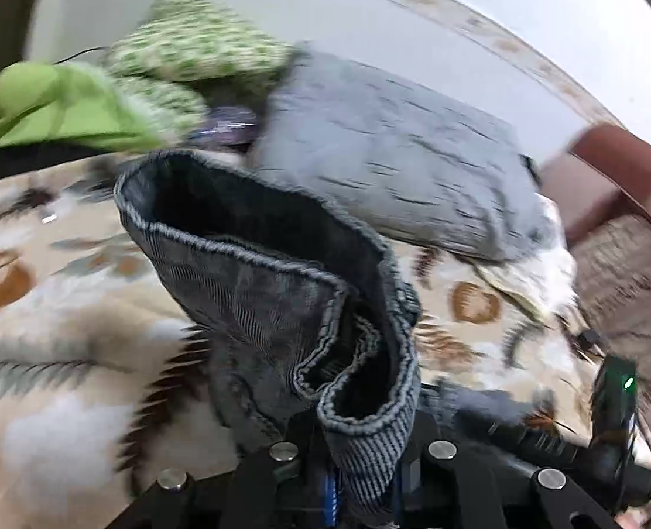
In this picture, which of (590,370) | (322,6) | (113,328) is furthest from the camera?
(322,6)

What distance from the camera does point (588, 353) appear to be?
58.8 cm

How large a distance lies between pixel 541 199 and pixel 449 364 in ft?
1.916

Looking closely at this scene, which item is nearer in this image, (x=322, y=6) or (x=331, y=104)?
(x=331, y=104)

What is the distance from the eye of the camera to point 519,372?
45.3 cm

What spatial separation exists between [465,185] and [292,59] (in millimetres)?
444

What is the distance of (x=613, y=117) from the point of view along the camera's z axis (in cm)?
97.5

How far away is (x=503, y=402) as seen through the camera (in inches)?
14.20

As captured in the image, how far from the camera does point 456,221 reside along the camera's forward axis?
64.9cm

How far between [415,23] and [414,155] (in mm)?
525

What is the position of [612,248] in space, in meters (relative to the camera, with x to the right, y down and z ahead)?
(0.761, -0.057, 0.738)

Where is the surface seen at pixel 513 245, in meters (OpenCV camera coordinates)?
(0.384, -0.044, 0.666)

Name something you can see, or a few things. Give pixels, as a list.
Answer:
- jeans [270, 297]

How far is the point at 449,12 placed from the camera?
81.2cm

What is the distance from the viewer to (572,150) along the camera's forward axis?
103.2 cm

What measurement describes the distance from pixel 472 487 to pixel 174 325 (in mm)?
337

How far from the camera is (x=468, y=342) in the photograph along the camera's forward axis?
50.2 cm

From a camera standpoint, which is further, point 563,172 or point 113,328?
point 563,172
